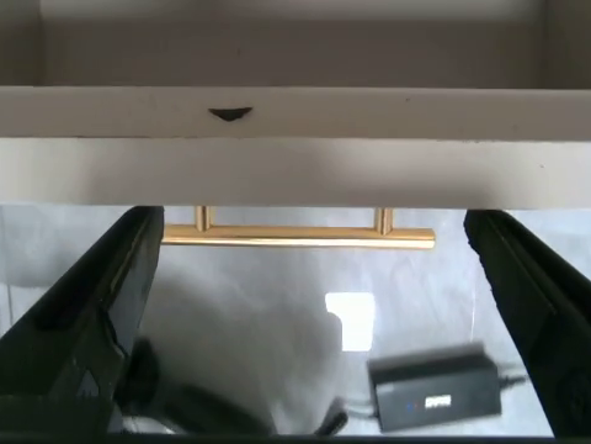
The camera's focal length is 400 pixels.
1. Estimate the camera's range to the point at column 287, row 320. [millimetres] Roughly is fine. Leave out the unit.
702
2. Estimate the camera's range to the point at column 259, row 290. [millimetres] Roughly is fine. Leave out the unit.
690
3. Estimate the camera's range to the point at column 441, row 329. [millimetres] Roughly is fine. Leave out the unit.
706
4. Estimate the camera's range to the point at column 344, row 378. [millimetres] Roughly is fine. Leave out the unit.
730
